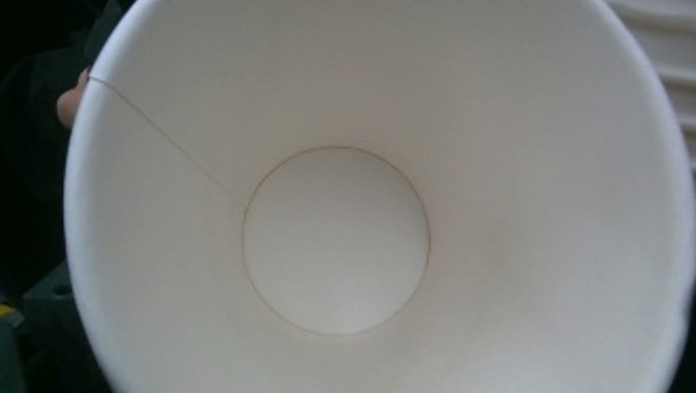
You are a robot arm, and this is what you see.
The spot at pixel (296,266) lies at roughly 118 millimeters from the camera.
The spot at pixel (359,309) lies at roughly 119 millimeters from the camera.
The spot at pixel (656,49) lies at roughly 111 millimeters from the camera.
The spot at pixel (383,309) lies at roughly 119 millimeters from the camera.
The spot at pixel (387,296) lies at roughly 120 millimeters from the camera.
